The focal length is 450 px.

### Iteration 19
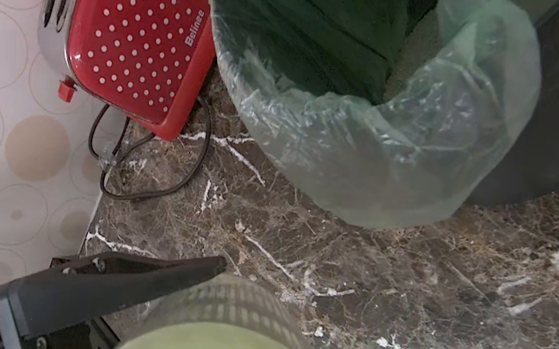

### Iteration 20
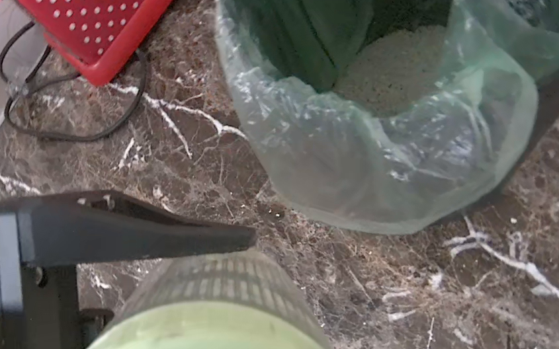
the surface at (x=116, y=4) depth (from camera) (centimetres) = 51.9
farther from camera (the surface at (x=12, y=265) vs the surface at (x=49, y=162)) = surface at (x=49, y=162)
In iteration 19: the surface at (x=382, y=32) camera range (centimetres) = 39.0
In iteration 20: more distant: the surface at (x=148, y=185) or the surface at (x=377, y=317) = surface at (x=148, y=185)
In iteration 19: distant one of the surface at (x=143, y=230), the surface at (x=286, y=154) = surface at (x=143, y=230)
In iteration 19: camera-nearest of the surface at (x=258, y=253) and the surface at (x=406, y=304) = surface at (x=406, y=304)
